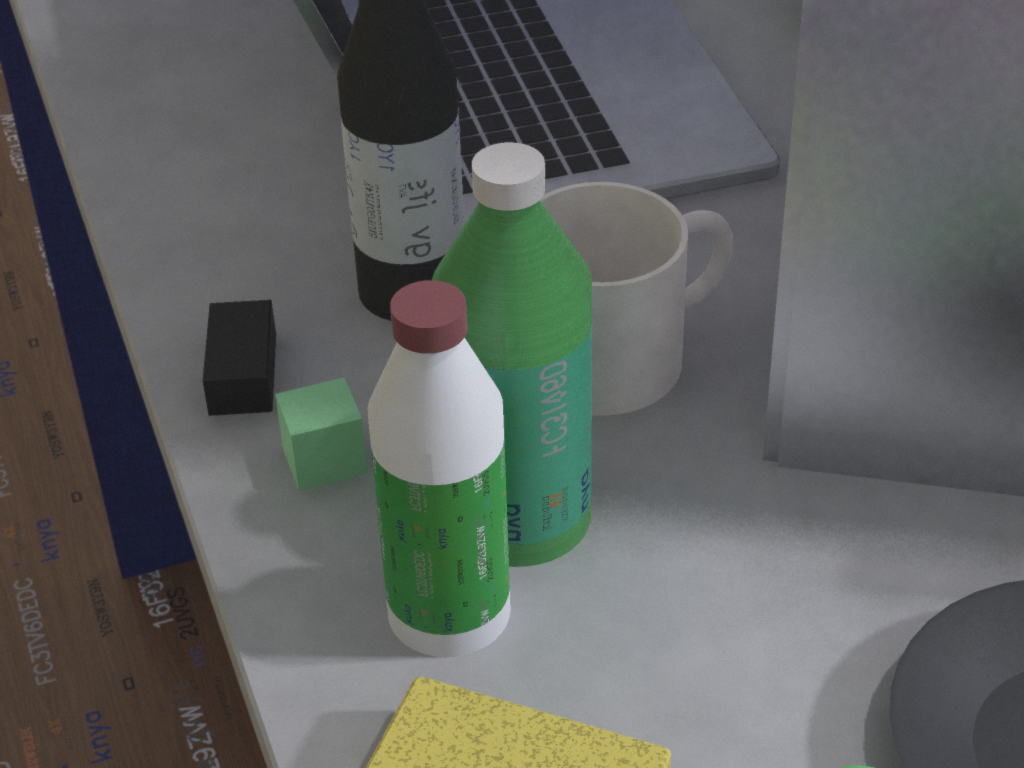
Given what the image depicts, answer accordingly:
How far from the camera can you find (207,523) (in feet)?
2.99

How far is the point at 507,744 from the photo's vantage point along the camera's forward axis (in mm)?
779

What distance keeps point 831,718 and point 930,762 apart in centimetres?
5.2

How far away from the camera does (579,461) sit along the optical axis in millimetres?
862

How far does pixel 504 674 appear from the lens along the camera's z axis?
0.84 metres

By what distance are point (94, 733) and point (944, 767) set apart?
1.17 metres

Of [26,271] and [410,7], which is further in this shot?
[26,271]

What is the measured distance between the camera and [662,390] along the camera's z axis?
970 millimetres

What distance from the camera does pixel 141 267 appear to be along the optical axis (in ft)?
3.50

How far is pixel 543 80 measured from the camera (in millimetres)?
1177

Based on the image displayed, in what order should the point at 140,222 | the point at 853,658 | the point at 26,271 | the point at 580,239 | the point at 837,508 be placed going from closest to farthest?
1. the point at 853,658
2. the point at 837,508
3. the point at 580,239
4. the point at 140,222
5. the point at 26,271

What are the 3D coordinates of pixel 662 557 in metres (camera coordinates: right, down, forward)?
(0.070, 0.081, 0.889)

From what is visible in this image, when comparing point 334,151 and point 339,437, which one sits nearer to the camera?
point 339,437

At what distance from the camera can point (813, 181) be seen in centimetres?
81.9

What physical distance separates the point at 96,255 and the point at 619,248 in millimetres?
319

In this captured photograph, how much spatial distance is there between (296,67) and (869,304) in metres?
0.50

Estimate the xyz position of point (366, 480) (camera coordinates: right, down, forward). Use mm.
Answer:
(-71, 47, 932)
